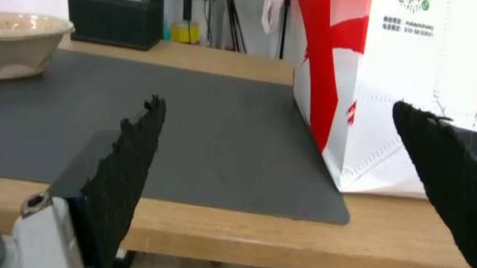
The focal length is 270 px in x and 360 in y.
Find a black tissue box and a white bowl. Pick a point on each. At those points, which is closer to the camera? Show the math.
Black tissue box: pixel (108, 20), depth ~ 71.9 cm
White bowl: pixel (22, 41), depth ~ 43.7 cm
Compare the depths: 43.7 < 71.9
Closer: white bowl
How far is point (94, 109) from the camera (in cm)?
45.4
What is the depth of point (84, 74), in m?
0.556
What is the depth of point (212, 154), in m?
0.406
